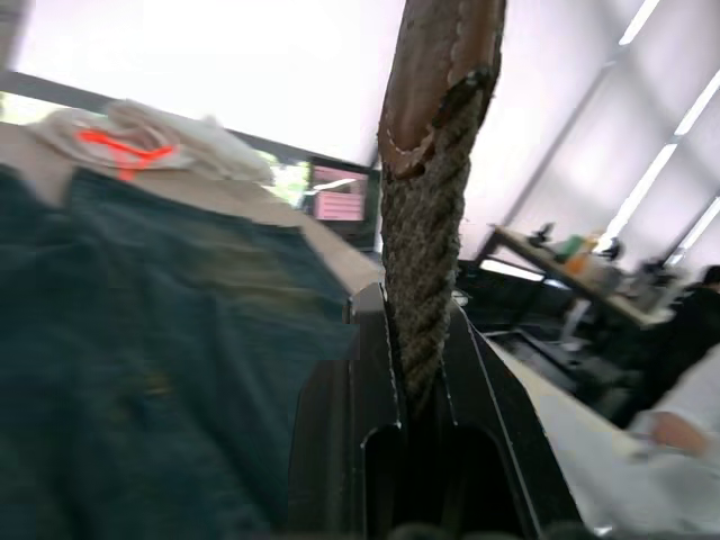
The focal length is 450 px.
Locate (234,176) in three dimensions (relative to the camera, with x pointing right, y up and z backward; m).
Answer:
(-0.192, 0.145, -0.679)

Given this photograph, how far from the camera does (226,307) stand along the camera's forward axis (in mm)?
354

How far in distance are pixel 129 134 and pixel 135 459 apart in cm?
46.9

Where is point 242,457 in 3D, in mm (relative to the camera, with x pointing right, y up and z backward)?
(-63, -101, -237)

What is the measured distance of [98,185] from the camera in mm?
427

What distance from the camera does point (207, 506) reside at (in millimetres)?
203

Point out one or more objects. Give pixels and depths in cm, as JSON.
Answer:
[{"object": "braided belt", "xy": [432, 214], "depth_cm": 6.1}]

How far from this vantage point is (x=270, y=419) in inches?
10.77

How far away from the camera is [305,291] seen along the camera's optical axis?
46.0 centimetres

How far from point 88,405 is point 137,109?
47.7 cm

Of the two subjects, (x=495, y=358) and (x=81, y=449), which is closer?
(x=495, y=358)

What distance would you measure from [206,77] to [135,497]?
0.821 metres

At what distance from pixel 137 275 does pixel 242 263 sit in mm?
129

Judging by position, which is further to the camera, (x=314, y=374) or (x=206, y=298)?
(x=206, y=298)

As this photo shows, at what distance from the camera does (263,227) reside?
1.843ft

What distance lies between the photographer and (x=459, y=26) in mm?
61

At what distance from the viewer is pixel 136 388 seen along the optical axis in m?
0.243

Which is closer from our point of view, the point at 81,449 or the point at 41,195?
the point at 81,449
